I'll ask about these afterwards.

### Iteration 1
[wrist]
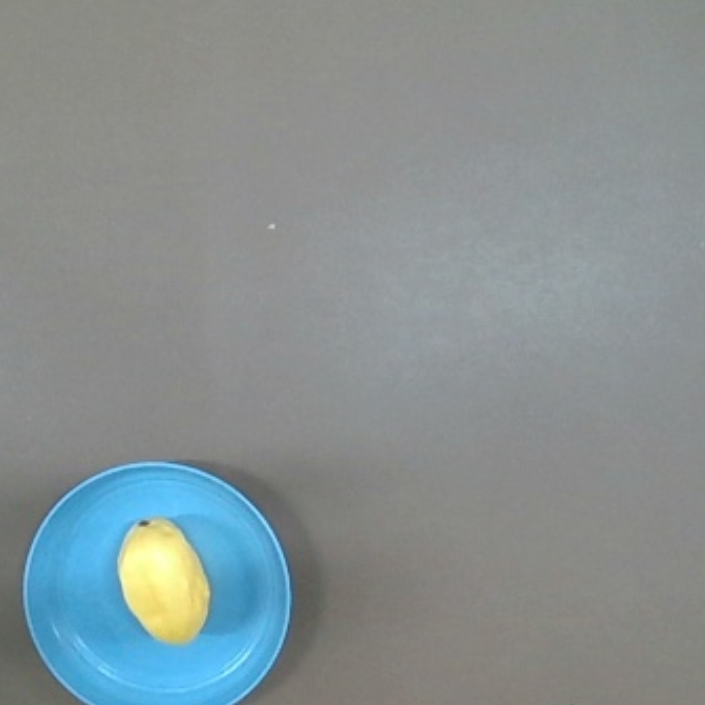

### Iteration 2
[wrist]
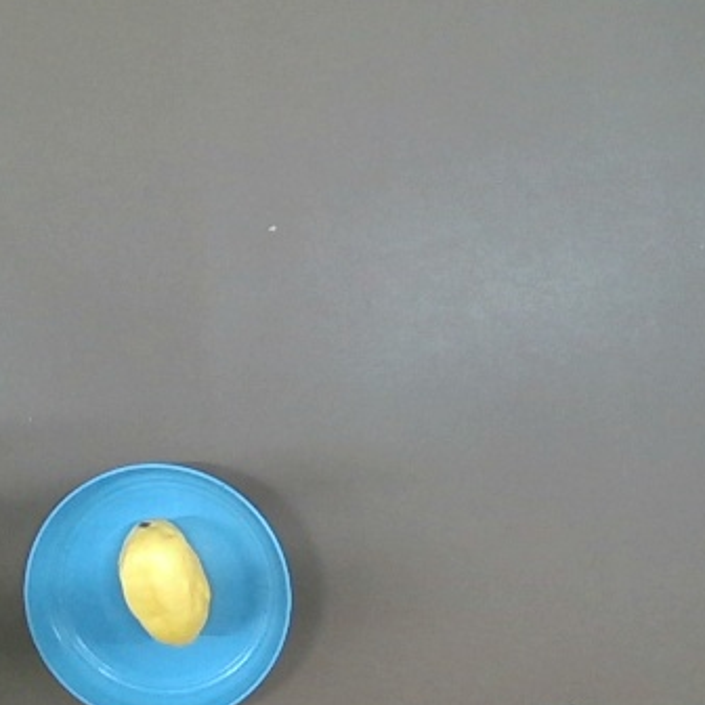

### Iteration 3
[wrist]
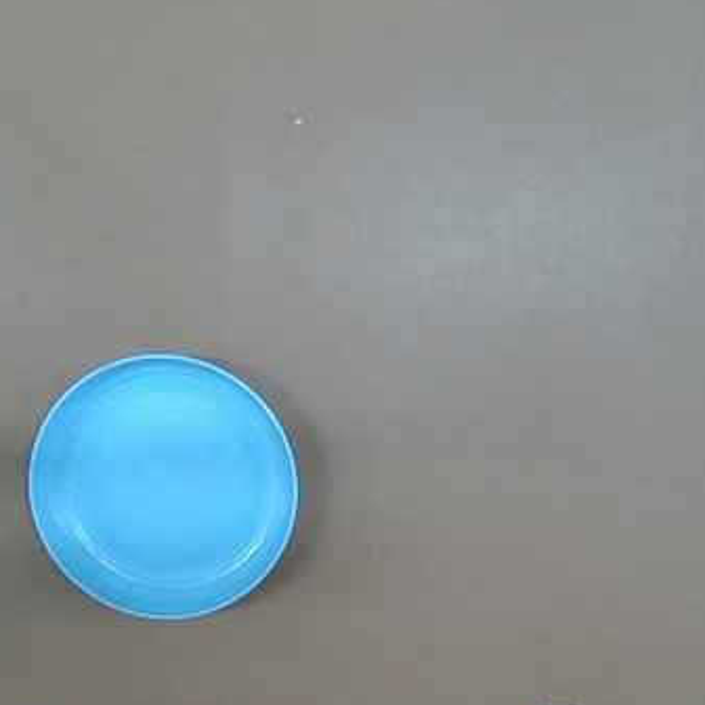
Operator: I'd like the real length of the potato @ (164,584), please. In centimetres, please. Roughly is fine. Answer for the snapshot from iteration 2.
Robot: 9 centimeters
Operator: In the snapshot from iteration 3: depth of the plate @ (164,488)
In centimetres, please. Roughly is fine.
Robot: 60 centimeters
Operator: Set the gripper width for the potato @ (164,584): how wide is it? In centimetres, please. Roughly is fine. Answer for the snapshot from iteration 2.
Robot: 6 centimeters
